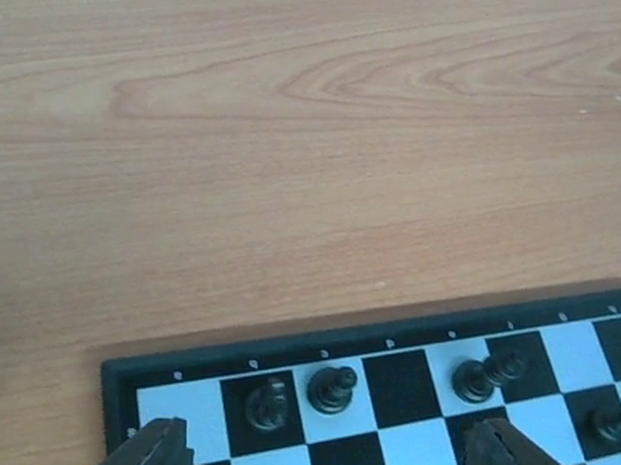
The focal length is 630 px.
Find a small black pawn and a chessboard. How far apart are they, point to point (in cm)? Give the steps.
Small black pawn: pixel (332, 388), depth: about 26.1 cm
Chessboard: pixel (324, 436), depth: about 26.1 cm
Offset in the image plane: about 2.0 cm
Depth offset = 26.1 - 26.1 = 0.0 cm
Distance = sqrt(offset in the image plane^2 + depth offset^2) = sqrt(2.0^2 + 0.0^2) = 2.0 cm
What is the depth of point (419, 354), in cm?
28.7
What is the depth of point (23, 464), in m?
0.244
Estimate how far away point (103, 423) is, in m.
0.245
